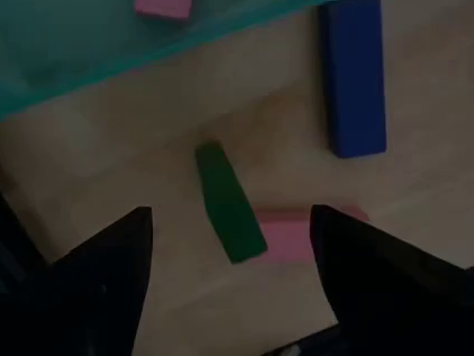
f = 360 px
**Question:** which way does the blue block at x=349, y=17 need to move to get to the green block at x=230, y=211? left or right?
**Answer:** left

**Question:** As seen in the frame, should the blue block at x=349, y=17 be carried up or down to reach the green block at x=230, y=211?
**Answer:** down

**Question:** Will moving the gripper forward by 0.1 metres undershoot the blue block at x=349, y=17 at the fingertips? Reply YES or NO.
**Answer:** NO

